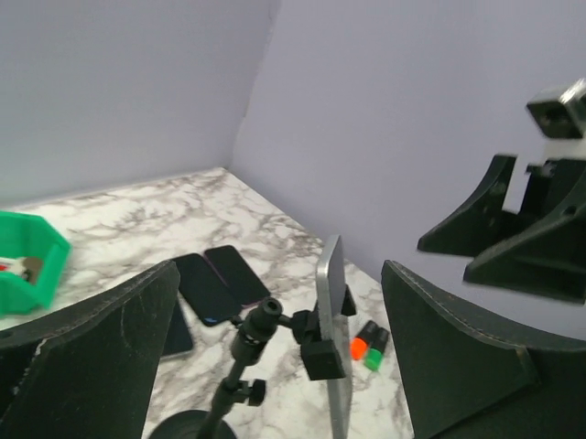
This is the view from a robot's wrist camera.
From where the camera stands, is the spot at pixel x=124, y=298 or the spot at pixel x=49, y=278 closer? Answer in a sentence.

Measured from the camera, the closer of the spot at pixel x=124, y=298 and the spot at pixel x=49, y=278 is the spot at pixel x=124, y=298.

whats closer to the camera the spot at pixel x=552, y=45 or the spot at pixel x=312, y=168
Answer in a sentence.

In the depth comparison of the spot at pixel x=552, y=45 and the spot at pixel x=312, y=168, the closer one is the spot at pixel x=552, y=45.

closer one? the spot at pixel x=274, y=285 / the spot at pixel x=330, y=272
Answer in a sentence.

Weighing the spot at pixel x=274, y=285 against the spot at pixel x=330, y=272 for camera distance, the nearer is the spot at pixel x=330, y=272.

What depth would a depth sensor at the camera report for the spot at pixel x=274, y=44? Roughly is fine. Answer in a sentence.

The camera depth at the spot at pixel x=274, y=44 is 86 centimetres.

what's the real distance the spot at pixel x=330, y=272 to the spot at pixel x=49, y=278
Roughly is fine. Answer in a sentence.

As the crow flies, the spot at pixel x=330, y=272 to the spot at pixel x=49, y=278 is 43 centimetres.

